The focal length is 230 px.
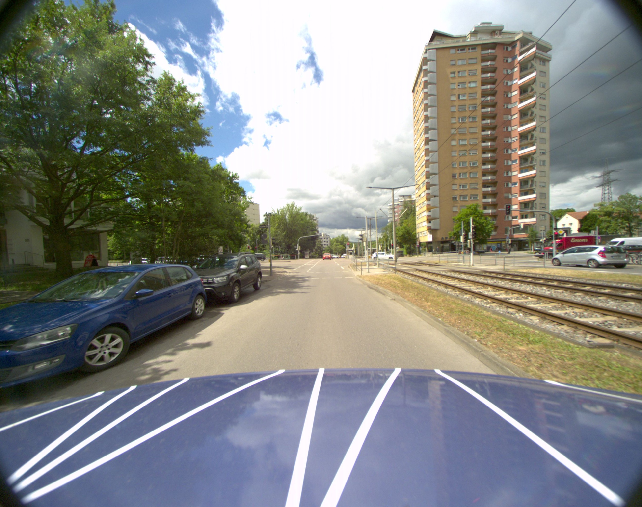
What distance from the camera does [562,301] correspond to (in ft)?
23.1

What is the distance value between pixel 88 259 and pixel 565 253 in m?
38.0

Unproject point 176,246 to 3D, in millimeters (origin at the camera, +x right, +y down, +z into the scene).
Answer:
(-7378, -453, 11400)

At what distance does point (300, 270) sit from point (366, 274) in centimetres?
796

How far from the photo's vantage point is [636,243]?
39673 millimetres

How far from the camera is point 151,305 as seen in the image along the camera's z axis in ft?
13.7

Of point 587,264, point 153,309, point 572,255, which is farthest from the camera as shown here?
point 572,255

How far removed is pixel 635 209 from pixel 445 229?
252ft

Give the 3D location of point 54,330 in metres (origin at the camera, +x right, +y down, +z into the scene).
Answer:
(-3.39, 0.94, 2.86)

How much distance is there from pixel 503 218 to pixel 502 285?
197 feet

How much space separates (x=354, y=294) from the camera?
342 inches

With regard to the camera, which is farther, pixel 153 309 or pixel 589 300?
pixel 589 300

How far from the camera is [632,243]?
39746mm

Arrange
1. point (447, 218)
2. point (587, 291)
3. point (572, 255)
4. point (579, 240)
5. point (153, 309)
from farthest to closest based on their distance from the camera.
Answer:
point (447, 218) > point (579, 240) > point (572, 255) > point (587, 291) > point (153, 309)

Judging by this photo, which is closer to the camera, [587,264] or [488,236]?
[587,264]

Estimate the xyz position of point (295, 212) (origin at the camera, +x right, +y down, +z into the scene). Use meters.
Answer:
(-7.56, -12.18, 63.01)

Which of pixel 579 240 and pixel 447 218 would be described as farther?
pixel 447 218

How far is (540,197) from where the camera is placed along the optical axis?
2260 inches

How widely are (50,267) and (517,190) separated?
80634mm

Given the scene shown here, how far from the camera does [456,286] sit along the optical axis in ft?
35.0

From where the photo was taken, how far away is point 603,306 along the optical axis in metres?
6.37

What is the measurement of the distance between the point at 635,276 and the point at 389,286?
12.7 m

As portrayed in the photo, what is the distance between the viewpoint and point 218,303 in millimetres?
6933
